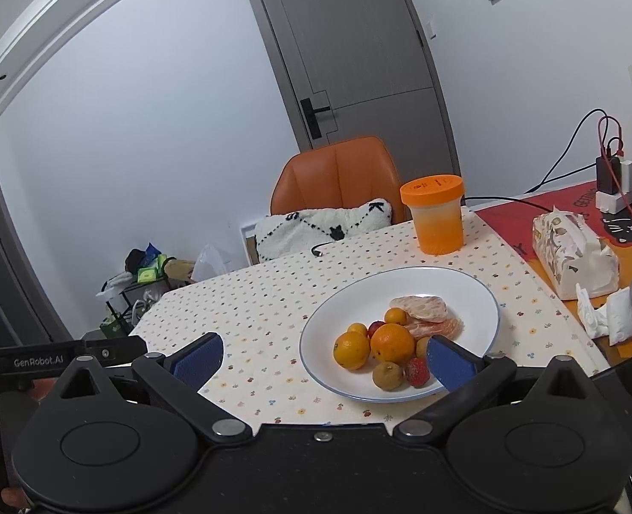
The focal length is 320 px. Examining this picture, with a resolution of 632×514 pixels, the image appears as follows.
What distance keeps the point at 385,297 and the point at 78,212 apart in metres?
2.395

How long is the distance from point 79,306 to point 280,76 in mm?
2422

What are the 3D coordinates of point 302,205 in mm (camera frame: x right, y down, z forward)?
(-46, -179, 1097)

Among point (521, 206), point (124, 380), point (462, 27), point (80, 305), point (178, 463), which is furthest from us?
point (80, 305)

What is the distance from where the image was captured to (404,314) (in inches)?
13.23

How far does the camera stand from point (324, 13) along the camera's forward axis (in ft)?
4.565

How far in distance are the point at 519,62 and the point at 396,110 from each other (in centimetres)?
89.2

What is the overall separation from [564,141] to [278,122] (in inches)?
55.90

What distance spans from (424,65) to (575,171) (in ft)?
3.853

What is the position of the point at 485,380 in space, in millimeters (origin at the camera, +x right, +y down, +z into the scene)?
(45, 33, 72)

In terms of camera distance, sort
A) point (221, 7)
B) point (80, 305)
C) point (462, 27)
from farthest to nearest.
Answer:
1. point (80, 305)
2. point (221, 7)
3. point (462, 27)

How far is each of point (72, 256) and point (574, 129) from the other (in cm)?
304.7

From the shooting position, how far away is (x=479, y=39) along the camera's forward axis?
937mm

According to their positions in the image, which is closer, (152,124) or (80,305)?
(152,124)

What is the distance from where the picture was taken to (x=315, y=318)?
1.188ft

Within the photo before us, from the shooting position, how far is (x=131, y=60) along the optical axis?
4.825 feet

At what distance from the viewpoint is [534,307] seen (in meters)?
0.288

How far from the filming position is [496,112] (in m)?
1.074

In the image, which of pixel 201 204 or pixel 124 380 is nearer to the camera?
pixel 124 380

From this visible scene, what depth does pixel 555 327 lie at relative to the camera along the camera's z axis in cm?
25.0

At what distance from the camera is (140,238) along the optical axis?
1.948 metres

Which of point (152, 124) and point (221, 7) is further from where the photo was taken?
point (152, 124)

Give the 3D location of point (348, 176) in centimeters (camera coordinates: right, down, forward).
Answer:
(10.6, -26.6, 103.8)
